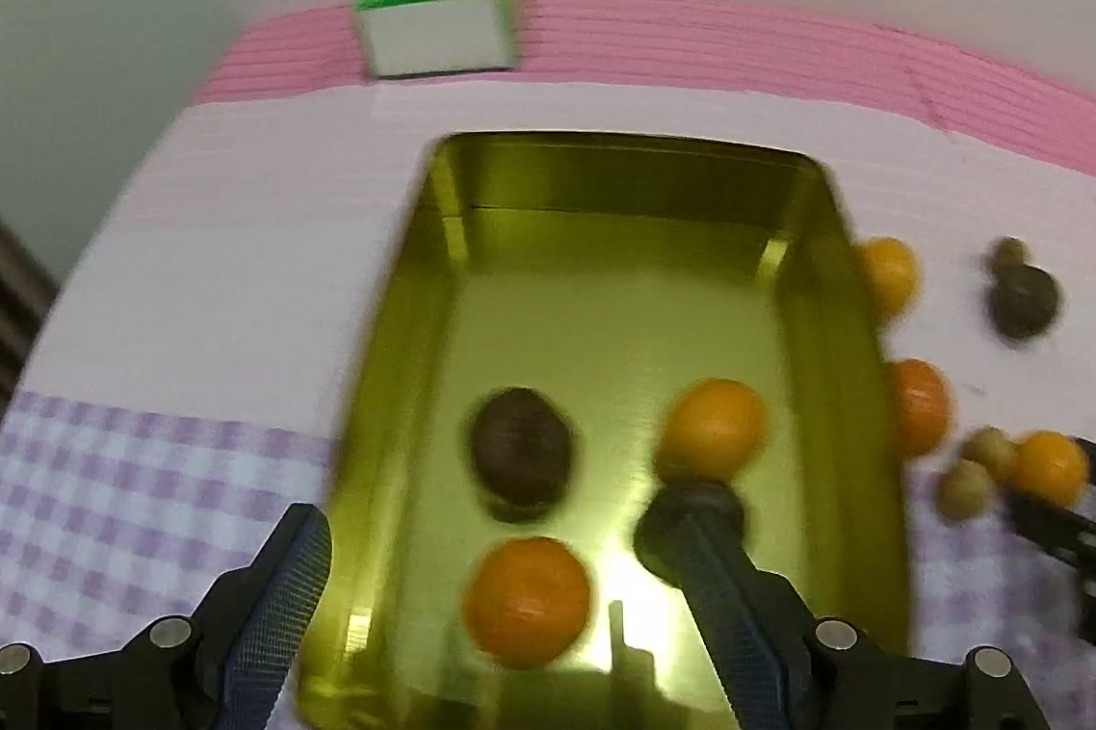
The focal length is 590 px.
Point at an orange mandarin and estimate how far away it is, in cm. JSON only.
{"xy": [528, 601], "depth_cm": 15.9}
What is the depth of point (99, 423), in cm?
24.2
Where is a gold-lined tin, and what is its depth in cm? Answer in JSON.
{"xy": [403, 322], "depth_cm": 21.9}
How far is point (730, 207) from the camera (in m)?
0.255
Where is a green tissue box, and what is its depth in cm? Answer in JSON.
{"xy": [441, 4], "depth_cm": 31.4}
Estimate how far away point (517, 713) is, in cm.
16.9
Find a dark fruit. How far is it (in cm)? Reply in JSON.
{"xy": [523, 452], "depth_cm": 18.7}
